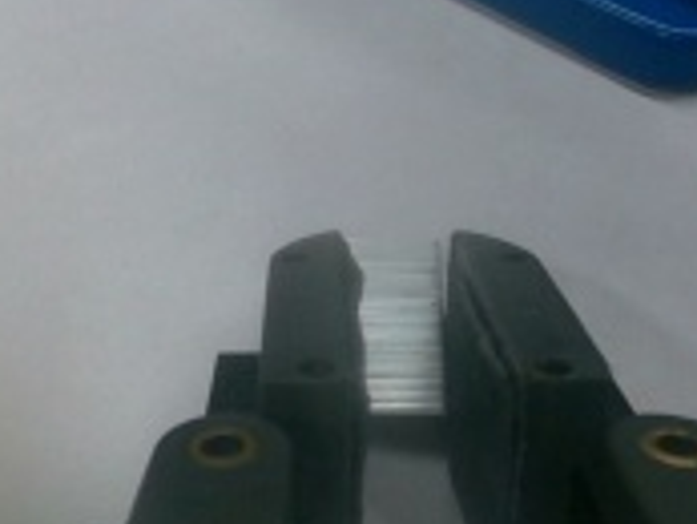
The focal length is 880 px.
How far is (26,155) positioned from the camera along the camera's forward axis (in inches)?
5.19

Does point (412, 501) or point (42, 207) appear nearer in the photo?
point (412, 501)

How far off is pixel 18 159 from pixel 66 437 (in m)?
0.046

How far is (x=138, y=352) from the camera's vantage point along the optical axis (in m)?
0.115

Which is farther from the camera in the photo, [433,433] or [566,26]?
[566,26]

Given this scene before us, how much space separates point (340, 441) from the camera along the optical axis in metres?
0.072

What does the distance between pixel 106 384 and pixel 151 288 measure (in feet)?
0.049

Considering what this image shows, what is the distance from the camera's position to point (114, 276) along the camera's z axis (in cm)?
12.1

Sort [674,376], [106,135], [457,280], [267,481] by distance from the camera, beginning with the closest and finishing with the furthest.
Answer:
[267,481], [457,280], [674,376], [106,135]

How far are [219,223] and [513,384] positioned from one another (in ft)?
0.208

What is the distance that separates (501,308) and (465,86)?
0.208 ft

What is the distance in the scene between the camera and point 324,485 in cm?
7.2

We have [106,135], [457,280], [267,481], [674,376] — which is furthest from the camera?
[106,135]

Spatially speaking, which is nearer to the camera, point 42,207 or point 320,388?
point 320,388

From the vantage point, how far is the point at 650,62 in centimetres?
13.1

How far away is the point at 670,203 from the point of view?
12.4 cm

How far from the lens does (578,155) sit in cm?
12.9

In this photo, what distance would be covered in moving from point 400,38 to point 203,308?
0.183 feet

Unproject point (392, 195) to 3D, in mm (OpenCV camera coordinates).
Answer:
(6, -10, 126)

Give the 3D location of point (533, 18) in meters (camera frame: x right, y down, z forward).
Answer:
(0.029, -0.039, 0.139)

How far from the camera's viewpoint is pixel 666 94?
0.134 m

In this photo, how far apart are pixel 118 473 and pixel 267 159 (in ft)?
0.164

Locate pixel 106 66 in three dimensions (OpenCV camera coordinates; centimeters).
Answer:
(-3.9, -3.2, 14.0)
